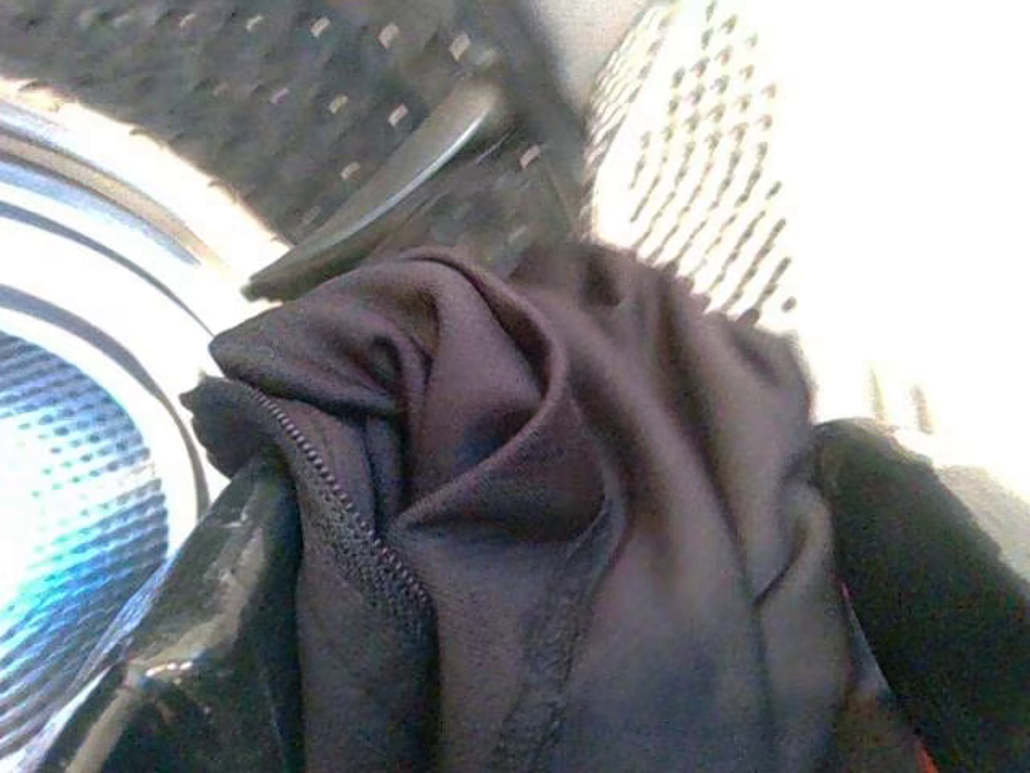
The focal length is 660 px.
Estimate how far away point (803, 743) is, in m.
0.074
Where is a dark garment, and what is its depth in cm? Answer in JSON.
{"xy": [567, 570], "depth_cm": 7.4}
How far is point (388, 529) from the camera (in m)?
0.073
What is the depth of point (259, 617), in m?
0.062
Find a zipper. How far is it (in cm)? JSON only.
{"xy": [388, 562], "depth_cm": 6.9}
